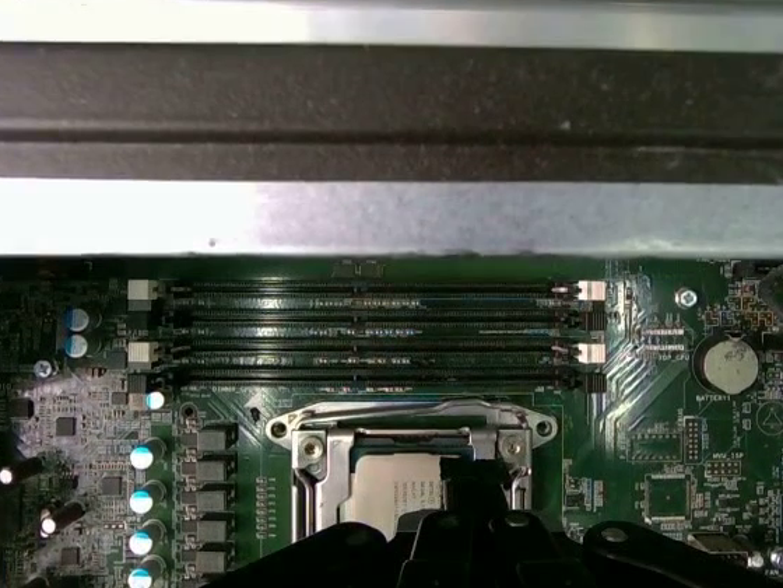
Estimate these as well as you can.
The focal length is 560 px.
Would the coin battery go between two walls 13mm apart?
No.
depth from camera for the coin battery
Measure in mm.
194
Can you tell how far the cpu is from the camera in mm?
187
